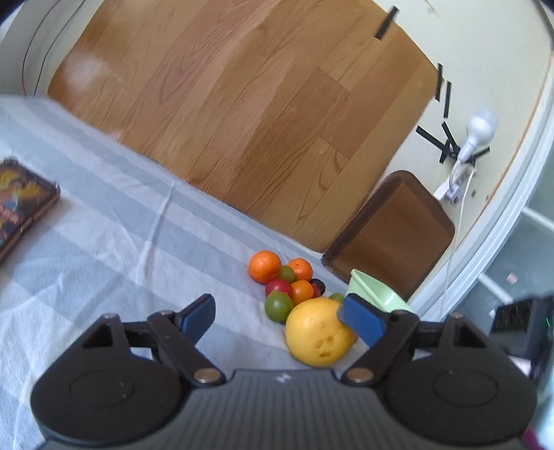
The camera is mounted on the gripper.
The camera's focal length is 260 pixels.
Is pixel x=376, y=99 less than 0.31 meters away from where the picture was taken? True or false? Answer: false
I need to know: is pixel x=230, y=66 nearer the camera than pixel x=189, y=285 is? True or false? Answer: false
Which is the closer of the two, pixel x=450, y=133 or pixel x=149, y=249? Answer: pixel x=149, y=249
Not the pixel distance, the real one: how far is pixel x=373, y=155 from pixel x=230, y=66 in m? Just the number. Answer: 0.359
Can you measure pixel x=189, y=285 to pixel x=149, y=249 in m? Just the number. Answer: 0.050
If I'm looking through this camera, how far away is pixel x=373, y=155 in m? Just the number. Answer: 0.536
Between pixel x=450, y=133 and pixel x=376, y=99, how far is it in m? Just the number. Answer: 0.260
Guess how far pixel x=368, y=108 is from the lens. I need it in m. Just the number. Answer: 0.486
